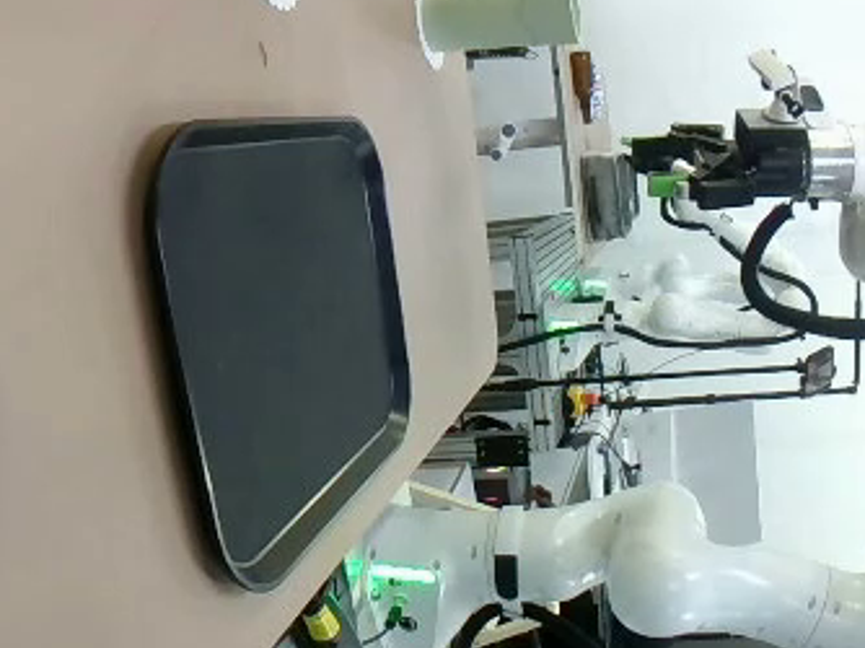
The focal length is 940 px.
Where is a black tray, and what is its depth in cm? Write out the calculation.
Position in the image: (268, 234)
Edge pixels: (252, 119), (311, 538)
Size in pixels = √((311 − 252)² + (538 − 119)²) = 423 px
Physical size ≈ 26.3 cm
Distance = focal length × physical size ÷ size in pixels = 940 × 26.3 ÷ 423 = 58.4 cm
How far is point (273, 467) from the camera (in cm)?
56.4
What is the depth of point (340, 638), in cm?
92.1
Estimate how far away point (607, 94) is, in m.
3.300
